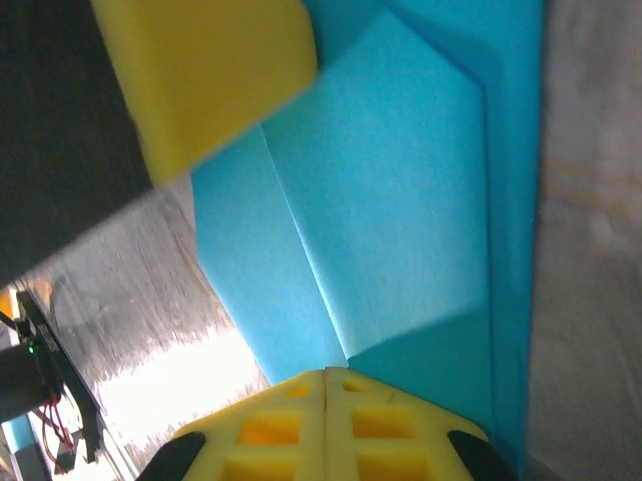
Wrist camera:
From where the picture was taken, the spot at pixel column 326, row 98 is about 7.6 cm away.
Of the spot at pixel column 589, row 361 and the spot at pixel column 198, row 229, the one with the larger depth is the spot at pixel column 198, row 229.
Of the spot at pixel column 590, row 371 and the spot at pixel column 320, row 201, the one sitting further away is the spot at pixel column 320, row 201.
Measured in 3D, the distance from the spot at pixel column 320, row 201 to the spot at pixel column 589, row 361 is 5.4 cm.
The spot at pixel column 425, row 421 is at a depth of 6.7 cm.
